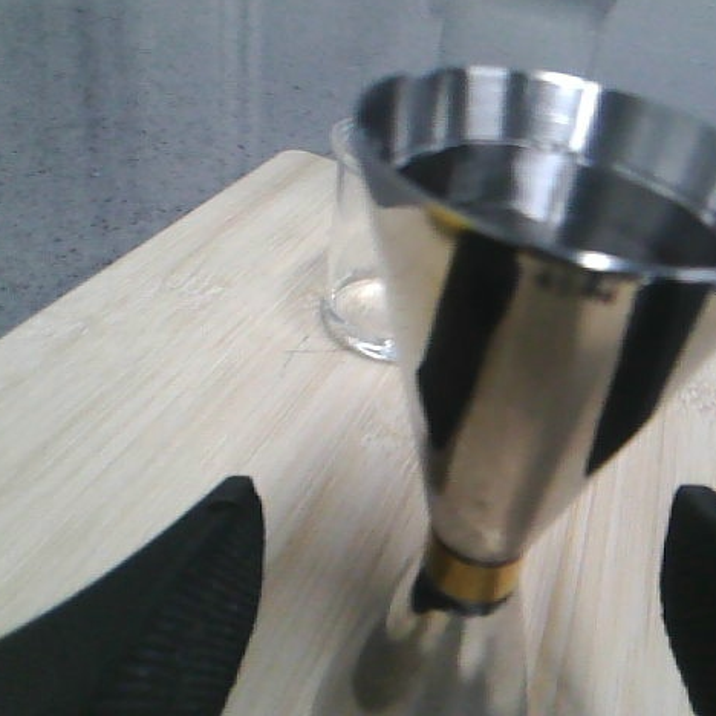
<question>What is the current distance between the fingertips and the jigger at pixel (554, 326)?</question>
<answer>2.2 inches</answer>
